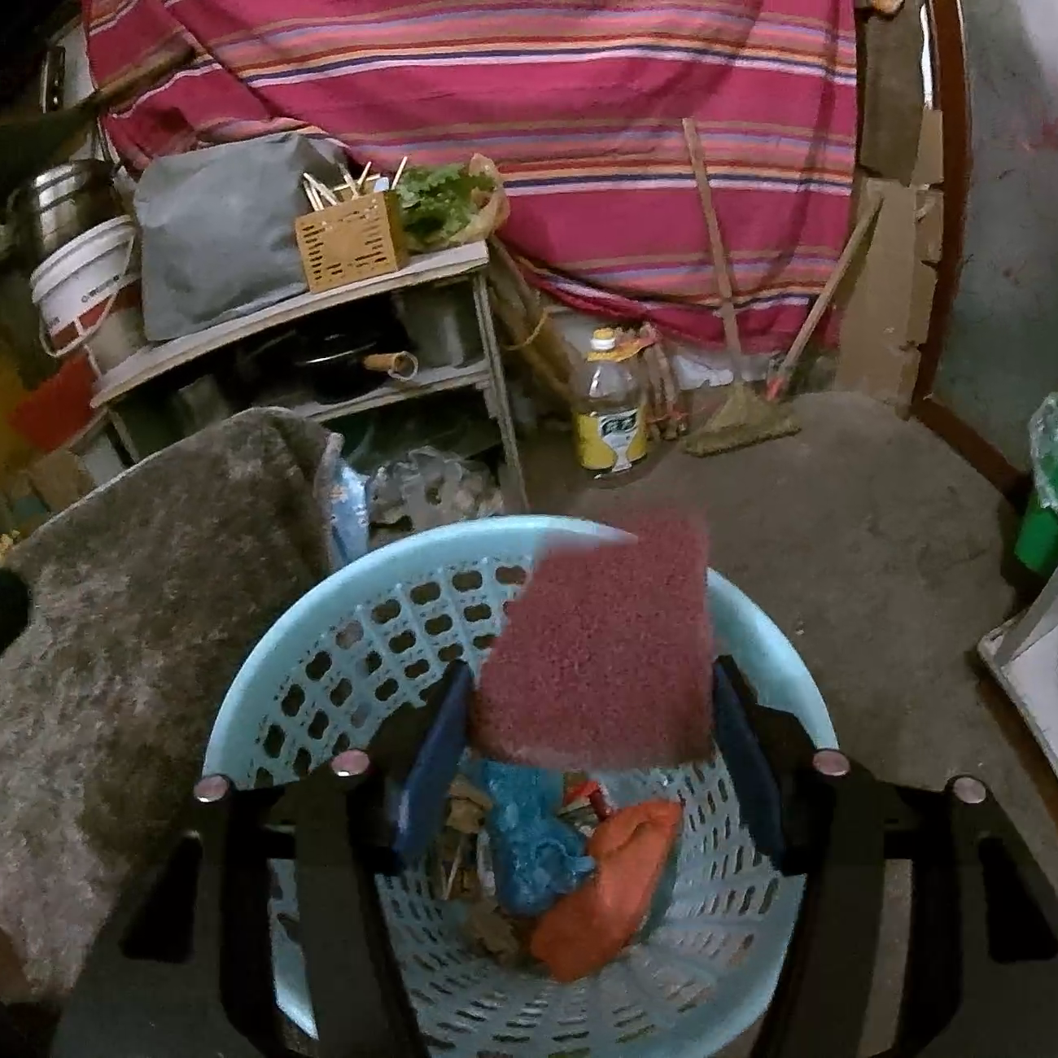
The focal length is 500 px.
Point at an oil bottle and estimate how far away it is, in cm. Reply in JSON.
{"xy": [610, 439], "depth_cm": 102.0}
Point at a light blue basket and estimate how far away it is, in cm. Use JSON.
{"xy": [362, 648], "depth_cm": 23.9}
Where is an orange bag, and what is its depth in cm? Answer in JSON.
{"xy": [592, 924], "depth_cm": 25.3}
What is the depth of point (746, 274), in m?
1.10
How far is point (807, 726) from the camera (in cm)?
15.8
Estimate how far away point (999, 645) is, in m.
0.53
